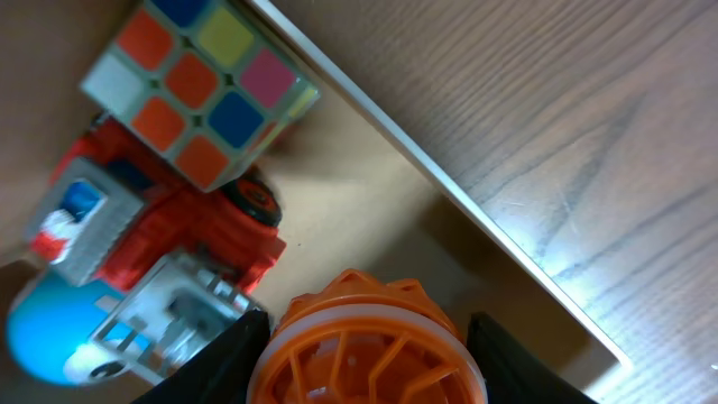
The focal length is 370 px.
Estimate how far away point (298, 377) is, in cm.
7.1
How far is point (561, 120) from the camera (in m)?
0.183
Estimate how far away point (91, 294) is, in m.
0.143
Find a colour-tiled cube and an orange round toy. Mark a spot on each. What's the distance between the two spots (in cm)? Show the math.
Colour-tiled cube: pixel (193, 79), depth ≈ 12.0 cm
Orange round toy: pixel (365, 347), depth ≈ 7.3 cm
Offset across the image ≈ 9.0 cm
Depth offset = 12.0 − 7.3 = 4.7 cm
Distance = √(offset across the image² + depth offset²) = √(9.0² + 4.7²) = 10.2 cm
